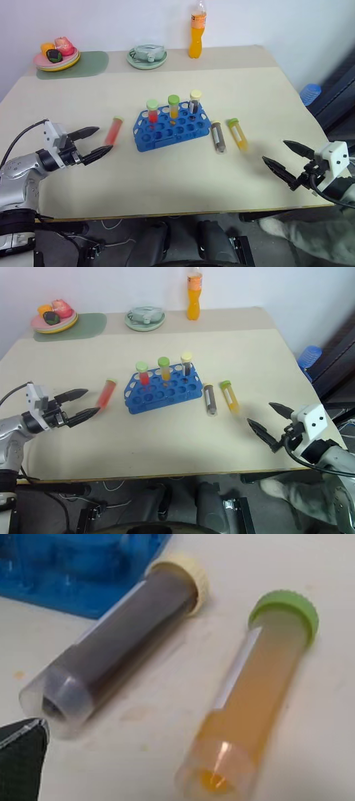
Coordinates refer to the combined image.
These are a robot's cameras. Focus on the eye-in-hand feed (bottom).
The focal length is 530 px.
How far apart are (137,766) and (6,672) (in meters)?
0.084

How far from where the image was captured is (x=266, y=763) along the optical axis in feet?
0.742

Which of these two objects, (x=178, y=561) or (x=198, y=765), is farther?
(x=178, y=561)

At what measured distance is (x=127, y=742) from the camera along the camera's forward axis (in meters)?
0.230

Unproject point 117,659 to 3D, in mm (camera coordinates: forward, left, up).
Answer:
(232, 26, 3)

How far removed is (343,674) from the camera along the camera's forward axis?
27.2cm

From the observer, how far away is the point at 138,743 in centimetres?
23.0

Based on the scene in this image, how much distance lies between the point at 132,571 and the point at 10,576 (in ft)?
0.229

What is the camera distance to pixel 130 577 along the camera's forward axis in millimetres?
313

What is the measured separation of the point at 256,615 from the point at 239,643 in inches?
0.90

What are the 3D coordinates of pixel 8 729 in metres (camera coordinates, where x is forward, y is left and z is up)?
(0.087, 0.028, -0.010)

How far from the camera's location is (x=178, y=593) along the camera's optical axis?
0.884ft

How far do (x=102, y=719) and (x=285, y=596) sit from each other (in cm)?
11.0

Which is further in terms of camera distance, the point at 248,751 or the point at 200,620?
the point at 200,620

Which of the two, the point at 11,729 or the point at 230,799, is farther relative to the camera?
the point at 230,799

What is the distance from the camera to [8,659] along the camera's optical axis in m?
0.262

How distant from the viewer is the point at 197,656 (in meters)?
0.274

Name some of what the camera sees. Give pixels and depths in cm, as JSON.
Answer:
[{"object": "yellow tube", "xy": [249, 699], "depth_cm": 21.8}]
